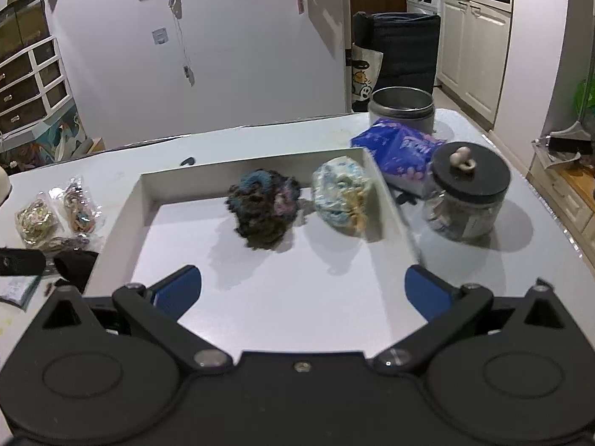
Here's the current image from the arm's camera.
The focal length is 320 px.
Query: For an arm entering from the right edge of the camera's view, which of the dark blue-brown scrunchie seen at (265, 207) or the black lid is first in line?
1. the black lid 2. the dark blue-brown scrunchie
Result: 1.
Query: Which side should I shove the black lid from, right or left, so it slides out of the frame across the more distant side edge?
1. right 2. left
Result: 1.
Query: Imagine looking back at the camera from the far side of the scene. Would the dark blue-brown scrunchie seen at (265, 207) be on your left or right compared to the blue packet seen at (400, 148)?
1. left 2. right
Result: 2.
